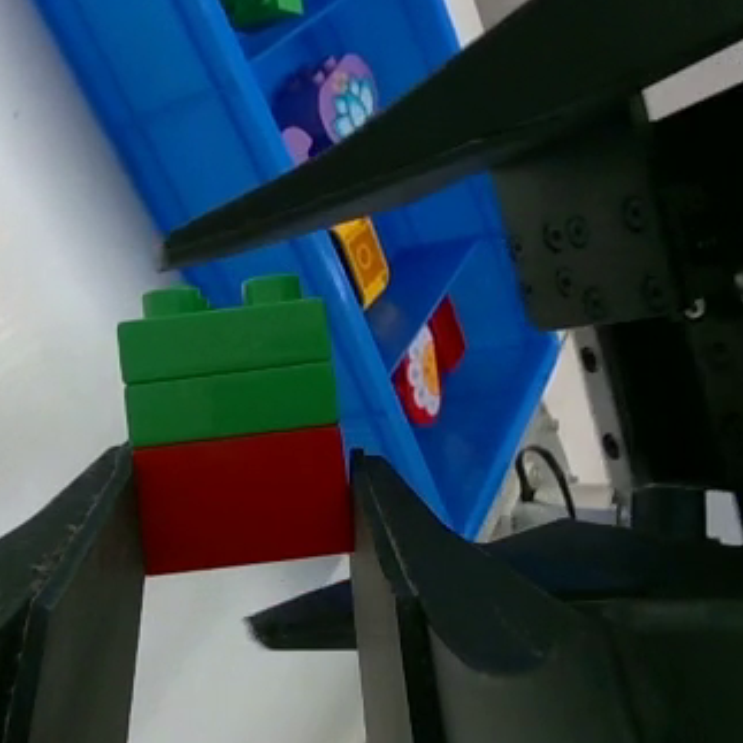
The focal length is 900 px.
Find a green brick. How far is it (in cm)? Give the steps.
Location: (247, 403)
Opposite edges: (127, 418), (335, 392)
Size in pixels = sqrt((335 - 127)**2 + (418 - 392)**2) = 210 px
True size ~ 3.1 cm
Distance from the camera = focal length * true size / size in pixels = 900 * 3.1 / 210 = 13.3 cm
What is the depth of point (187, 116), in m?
0.370
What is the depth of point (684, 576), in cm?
13.9
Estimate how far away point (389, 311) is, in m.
0.512
